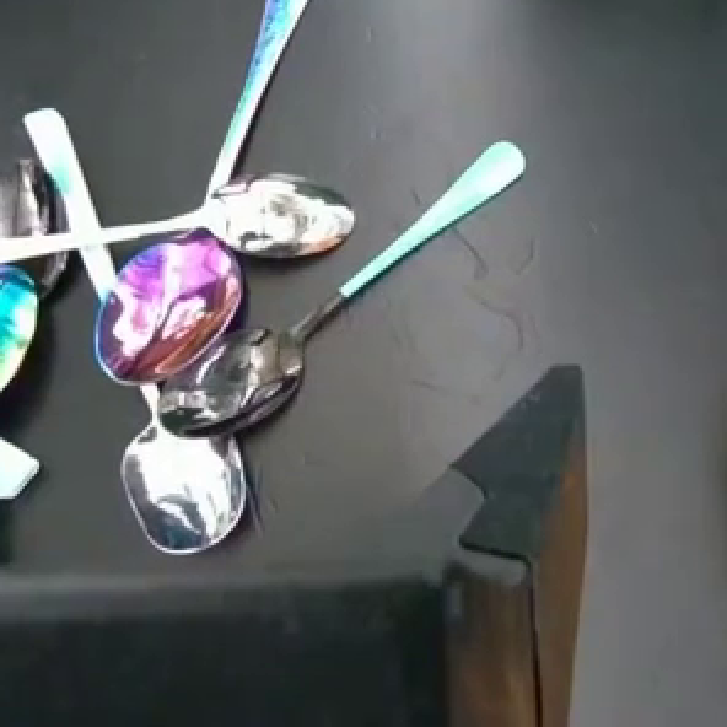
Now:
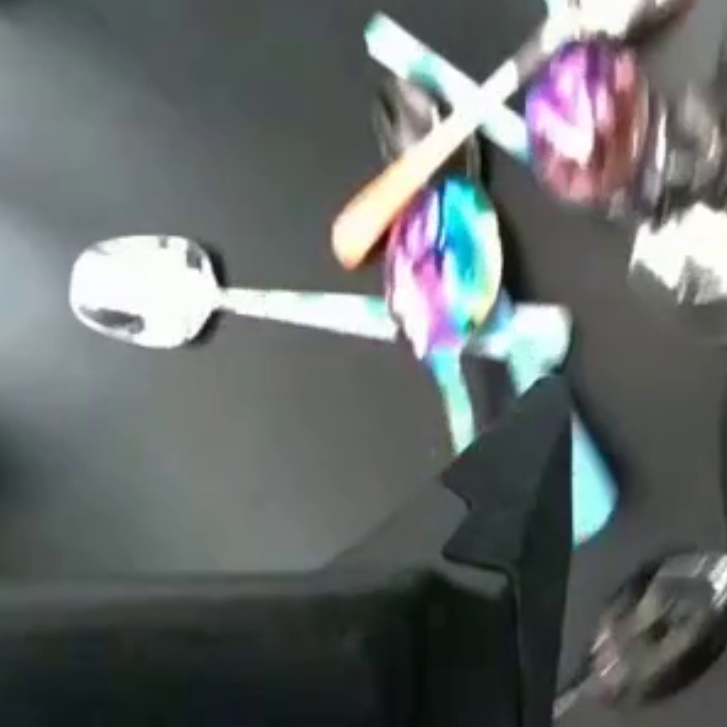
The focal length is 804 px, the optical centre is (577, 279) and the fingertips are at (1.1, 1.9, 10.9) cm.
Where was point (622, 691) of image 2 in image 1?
out of view
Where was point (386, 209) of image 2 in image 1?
out of view
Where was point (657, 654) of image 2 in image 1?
out of view
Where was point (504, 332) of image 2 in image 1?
out of view
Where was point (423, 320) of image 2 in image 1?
out of view
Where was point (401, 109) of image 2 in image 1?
[6, 203]
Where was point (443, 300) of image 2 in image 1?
out of view
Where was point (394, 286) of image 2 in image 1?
out of view
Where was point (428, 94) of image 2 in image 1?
[48, 207]
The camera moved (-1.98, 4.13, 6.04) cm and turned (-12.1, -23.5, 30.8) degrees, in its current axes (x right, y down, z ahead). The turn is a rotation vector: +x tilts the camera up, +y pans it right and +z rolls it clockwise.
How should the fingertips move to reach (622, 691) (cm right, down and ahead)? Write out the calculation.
In image 1: out of view, so can't triangulate
Depth ~ 24.7 cm
Right of the camera = (x - centre x) * depth / focal length = (622 - 577) * 24.7 / 804 = 1.4 cm
Down from the camera = (y - centre y) * depth / focal length = (691 - 279) * 24.7 / 804 = 12.7 cm
From the fingertips = (right, down, depth) - fingertips = (1.4, 12.7, 24.7) - (1.1, 1.9, 10.9) = (0.3, 10.8, 13.8) cm
Would the fingertips close on that exact spot? no
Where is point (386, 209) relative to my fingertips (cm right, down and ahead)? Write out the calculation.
In image 1: out of view, so can't triangulate
Depth ~ 29.0 cm
Right of the camera = (x - centre x) * depth / focal length = (386 - 577) * 29.0 / 804 = -6.9 cm
Down from the camera = (y - centre y) * depth / focal length = (209 - 279) * 29.0 / 804 = -2.5 cm
From the fingertips = (right, down, depth) - fingertips = (-6.9, -2.5, 29.0) - (1.1, 1.9, 10.9) = (-8.0, -4.4, 18.1) cm
Would the fingertips close on that exact spot? no
